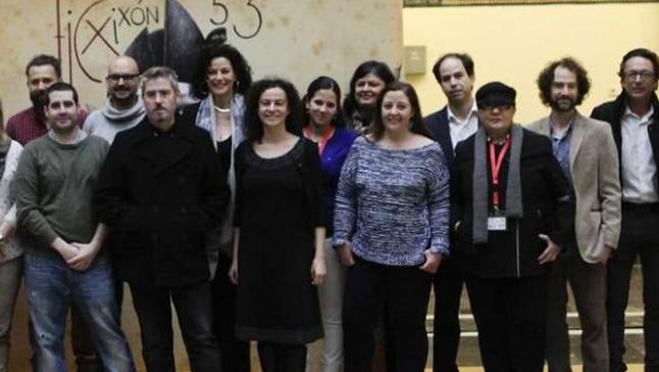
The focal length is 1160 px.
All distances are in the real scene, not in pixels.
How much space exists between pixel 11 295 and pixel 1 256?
226mm

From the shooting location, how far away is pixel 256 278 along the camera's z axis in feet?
18.4

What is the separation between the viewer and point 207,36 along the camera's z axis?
712cm

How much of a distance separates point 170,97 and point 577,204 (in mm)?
2105

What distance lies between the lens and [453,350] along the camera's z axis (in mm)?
6388

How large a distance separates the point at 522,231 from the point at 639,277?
757cm

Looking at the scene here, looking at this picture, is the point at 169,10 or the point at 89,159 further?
the point at 169,10

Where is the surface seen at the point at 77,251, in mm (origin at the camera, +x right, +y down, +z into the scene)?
(-1218, 317, 5551)

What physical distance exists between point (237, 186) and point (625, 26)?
9147 millimetres

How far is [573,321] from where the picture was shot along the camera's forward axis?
9.79 meters

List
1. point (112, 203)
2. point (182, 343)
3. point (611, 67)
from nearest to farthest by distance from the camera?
1. point (112, 203)
2. point (182, 343)
3. point (611, 67)

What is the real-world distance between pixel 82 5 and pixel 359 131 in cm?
213

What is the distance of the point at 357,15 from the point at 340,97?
1.07 metres

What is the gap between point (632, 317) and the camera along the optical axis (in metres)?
9.86

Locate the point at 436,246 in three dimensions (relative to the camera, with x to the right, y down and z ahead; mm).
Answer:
(516, 294, 5616)

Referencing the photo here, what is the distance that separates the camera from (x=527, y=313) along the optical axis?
223 inches

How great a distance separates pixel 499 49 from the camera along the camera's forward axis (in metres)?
13.6

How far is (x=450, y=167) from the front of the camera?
5909 mm

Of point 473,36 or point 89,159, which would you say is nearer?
point 89,159

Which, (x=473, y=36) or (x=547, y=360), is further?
(x=473, y=36)

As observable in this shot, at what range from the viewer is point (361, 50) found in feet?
22.9

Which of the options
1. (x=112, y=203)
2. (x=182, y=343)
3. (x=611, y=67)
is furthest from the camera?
(x=611, y=67)

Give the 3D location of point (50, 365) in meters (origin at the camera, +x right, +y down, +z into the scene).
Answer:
(-1.37, 0.88, 5.66)
